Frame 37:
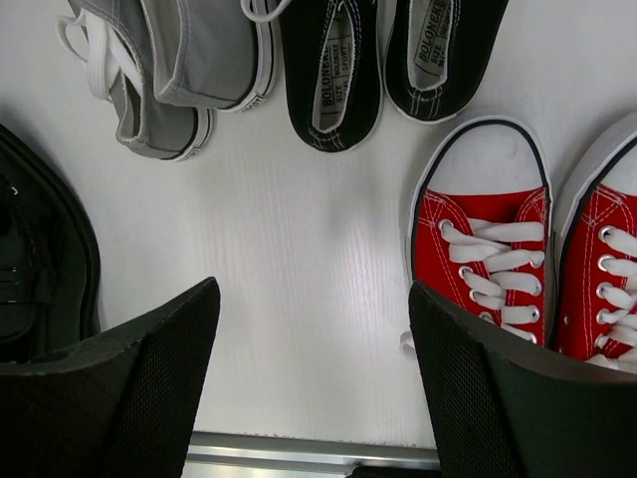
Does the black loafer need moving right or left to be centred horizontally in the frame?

Left.

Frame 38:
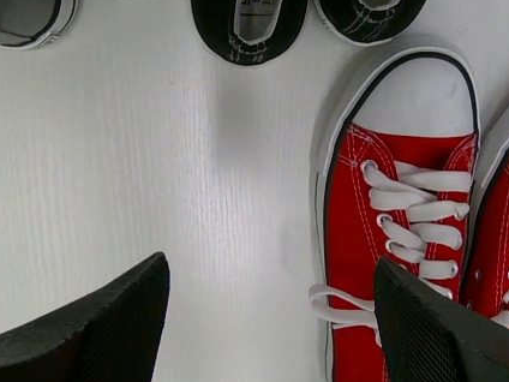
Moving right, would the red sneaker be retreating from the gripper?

Yes.

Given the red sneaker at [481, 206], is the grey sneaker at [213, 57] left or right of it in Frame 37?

Left.

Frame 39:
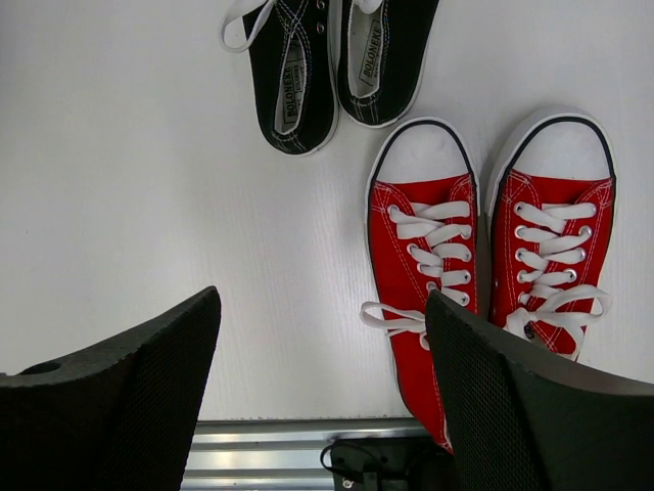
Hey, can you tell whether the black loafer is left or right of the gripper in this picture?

Left.

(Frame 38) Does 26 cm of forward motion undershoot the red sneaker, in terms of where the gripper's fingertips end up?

No.

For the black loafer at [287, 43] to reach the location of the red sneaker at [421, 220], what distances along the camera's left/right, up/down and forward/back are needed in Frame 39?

Right by 10 cm; down by 12 cm; forward by 2 cm.

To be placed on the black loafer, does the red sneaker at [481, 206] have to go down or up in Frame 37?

Up.

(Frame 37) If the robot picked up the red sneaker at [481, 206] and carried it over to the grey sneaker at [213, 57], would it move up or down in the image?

Up.

